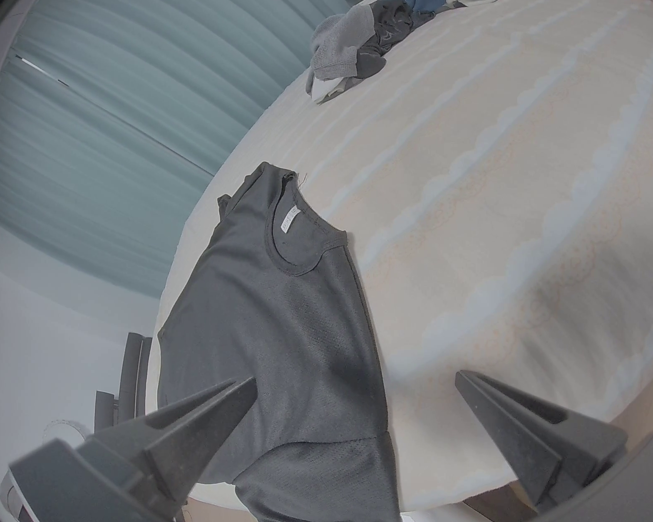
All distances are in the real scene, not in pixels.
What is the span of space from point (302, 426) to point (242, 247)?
0.826ft

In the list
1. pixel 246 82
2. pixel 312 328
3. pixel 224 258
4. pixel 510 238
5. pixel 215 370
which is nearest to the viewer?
pixel 510 238

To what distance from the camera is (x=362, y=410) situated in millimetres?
104

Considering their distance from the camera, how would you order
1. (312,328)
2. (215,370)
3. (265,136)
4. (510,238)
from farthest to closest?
(265,136)
(215,370)
(312,328)
(510,238)

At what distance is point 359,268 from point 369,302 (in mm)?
27

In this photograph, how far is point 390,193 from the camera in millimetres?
162

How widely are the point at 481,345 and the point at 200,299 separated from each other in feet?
1.400

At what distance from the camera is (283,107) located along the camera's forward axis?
2.179 feet

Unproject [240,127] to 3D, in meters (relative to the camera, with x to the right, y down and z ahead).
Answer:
(-0.606, -0.909, 1.312)

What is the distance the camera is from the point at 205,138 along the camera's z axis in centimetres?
128.8

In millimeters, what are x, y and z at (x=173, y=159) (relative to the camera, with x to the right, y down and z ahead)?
(-1118, -729, 1317)

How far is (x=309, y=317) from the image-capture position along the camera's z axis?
0.530 feet

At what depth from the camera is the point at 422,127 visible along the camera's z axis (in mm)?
166

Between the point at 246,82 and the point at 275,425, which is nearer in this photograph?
the point at 275,425

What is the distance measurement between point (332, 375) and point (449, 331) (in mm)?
76

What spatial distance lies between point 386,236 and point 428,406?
0.109m

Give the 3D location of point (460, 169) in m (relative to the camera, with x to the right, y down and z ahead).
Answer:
(0.090, -0.064, 0.125)

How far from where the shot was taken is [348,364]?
0.122 meters

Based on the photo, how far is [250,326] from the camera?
217 mm

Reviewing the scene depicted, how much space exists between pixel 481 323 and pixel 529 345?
0.025 metres

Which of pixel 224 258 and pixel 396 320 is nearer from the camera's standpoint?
pixel 396 320

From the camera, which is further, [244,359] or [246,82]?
[246,82]

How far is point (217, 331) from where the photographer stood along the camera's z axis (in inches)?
10.78
